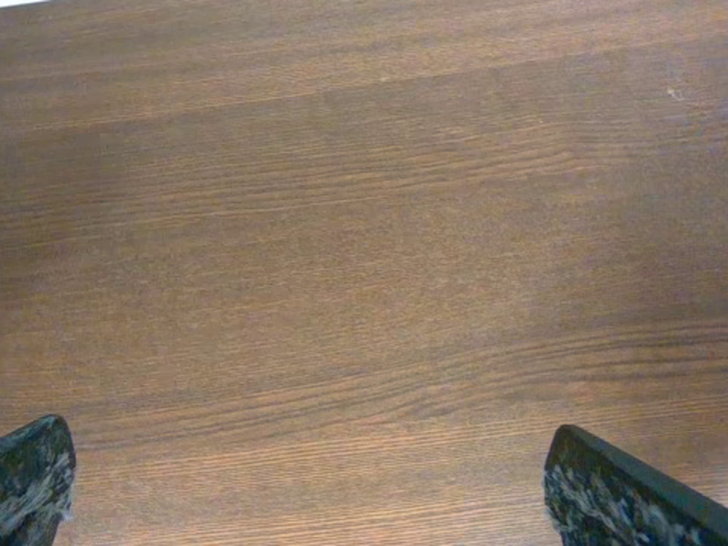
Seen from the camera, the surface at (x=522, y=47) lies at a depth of 17.4 in.
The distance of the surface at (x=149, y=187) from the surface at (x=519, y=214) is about 11.8 in.
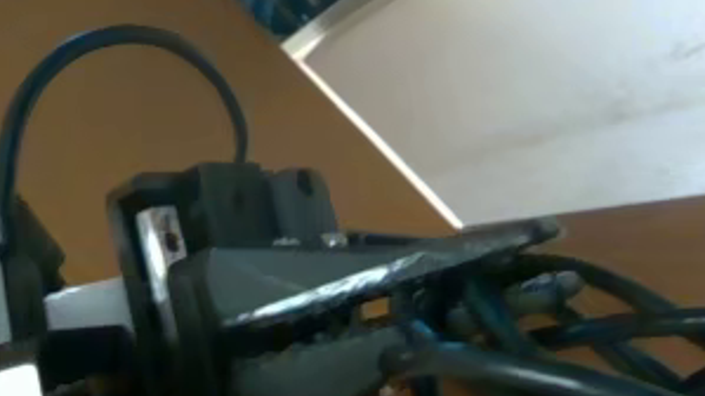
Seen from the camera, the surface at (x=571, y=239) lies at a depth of 38.4 in.
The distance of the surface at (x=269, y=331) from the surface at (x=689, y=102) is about 27.2 in.
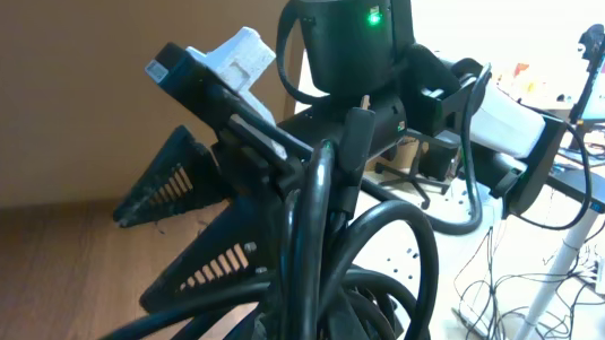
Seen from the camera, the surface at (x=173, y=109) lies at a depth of 31.5 in.
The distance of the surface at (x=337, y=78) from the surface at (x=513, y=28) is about 118.4 in.
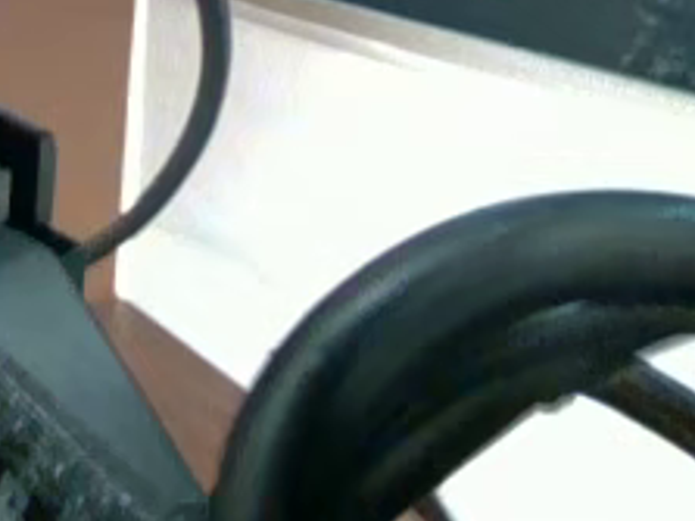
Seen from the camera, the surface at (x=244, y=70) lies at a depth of 37.4 in.
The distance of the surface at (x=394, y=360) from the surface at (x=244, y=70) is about 35.0 in.
